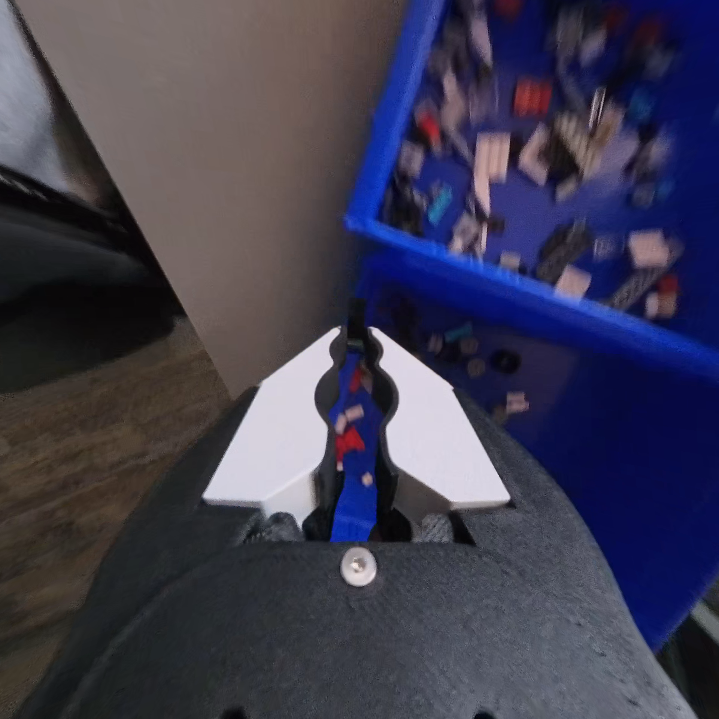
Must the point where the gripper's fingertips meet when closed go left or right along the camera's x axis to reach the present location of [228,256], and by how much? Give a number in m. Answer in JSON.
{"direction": "left", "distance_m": 0.104}

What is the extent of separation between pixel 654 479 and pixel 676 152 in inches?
10.08

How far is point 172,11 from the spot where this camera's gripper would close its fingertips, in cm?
25.3

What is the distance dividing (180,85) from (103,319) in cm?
23.7

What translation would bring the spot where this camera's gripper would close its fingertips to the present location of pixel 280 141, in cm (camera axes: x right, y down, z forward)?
(-5.7, -14.6, 7.0)

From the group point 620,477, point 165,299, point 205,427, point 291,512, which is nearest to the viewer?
point 291,512

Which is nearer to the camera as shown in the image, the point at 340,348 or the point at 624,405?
the point at 340,348

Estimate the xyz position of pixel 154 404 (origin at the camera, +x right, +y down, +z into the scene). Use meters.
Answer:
(-0.760, 0.167, 1.117)

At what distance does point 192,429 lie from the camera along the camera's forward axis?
1.147m

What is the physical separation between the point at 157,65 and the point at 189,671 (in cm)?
31.9

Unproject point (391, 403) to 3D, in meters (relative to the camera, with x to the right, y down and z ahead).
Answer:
(0.011, 0.015, 0.102)

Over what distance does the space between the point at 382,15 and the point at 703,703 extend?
8.229 feet

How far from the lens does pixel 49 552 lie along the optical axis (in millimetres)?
1266

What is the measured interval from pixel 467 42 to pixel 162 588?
0.311 m

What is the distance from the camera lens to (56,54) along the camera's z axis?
0.205 meters

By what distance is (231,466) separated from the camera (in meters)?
0.071

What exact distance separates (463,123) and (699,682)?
226.9 centimetres

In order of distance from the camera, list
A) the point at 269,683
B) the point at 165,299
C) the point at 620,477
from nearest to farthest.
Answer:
the point at 269,683
the point at 620,477
the point at 165,299

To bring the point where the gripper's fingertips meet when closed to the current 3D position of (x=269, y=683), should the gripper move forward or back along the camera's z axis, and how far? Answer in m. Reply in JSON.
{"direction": "back", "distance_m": 0.114}

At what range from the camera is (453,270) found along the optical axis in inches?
6.21

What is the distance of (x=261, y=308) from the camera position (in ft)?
0.839

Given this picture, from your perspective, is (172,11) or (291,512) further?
(172,11)

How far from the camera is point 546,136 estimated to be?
21.9cm

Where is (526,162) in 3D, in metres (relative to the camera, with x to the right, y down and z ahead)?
(0.123, -0.145, 0.222)

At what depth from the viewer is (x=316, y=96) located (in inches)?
8.46

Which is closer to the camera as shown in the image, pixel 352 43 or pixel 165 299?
pixel 352 43

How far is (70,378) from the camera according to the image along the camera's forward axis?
1.083 meters
